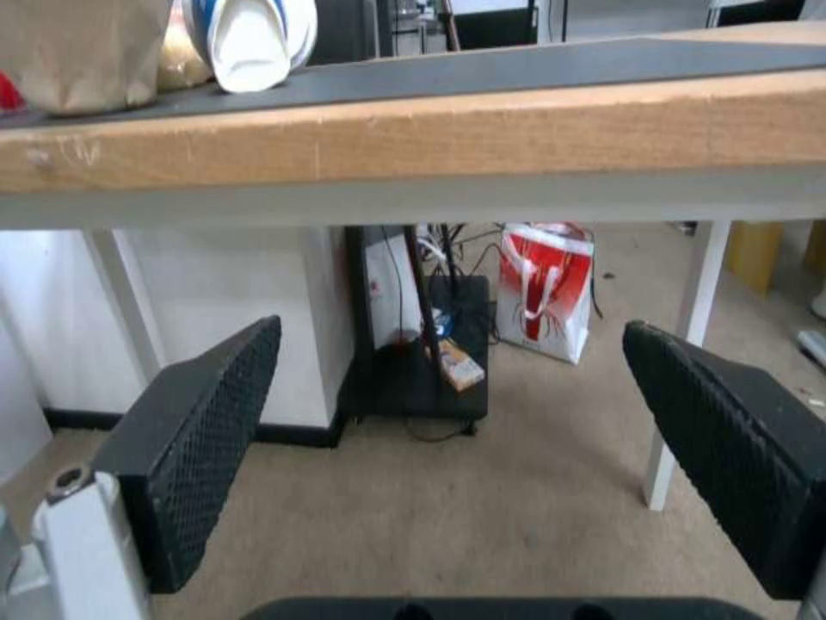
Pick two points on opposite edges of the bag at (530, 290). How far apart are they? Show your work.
Actual span ≈ 28.1 cm
Opposite edges: (499, 288), (589, 294)
Span in the image = √((589 − 499)² + (294 − 288)²) = 90 px
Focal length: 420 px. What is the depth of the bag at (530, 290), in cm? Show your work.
Depth = focal length × actual span ÷ span in the image = 420 × 28.1 ÷ 90 = 131.1 cm
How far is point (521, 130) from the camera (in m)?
0.157
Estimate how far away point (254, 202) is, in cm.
20.5
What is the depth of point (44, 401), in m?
1.265
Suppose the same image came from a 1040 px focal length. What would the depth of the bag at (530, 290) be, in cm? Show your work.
Depth = focal length × actual span ÷ span in the image = 1040 × 28.1 ÷ 90 = 324.7 cm
